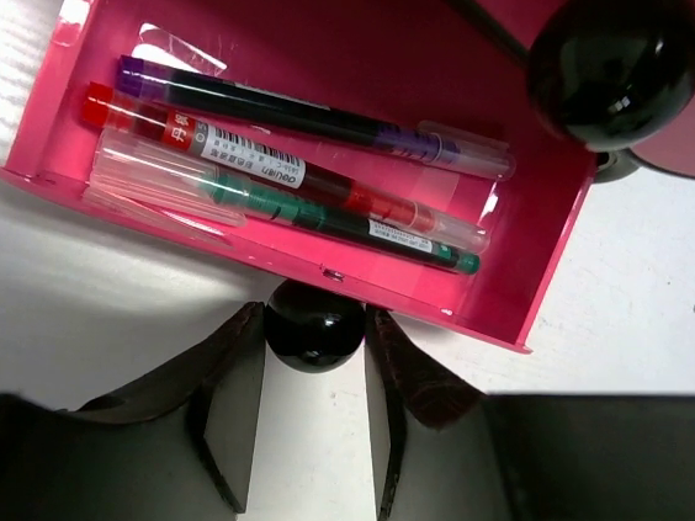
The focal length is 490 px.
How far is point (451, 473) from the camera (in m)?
0.051
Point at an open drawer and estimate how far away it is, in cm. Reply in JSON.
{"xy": [547, 256], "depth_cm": 18.2}
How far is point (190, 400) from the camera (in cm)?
7.6
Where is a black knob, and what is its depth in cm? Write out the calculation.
Location: (314, 324)
Endpoints: (264, 315), (359, 345)
Size in the image = √((359 - 264)² + (345 - 315)²) = 100 px
Actual size ≈ 2.9 cm
Distance from the camera = focal length · actual size / size in the image = 490 · 2.9 / 100 = 14.2 cm
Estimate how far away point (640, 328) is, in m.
0.319
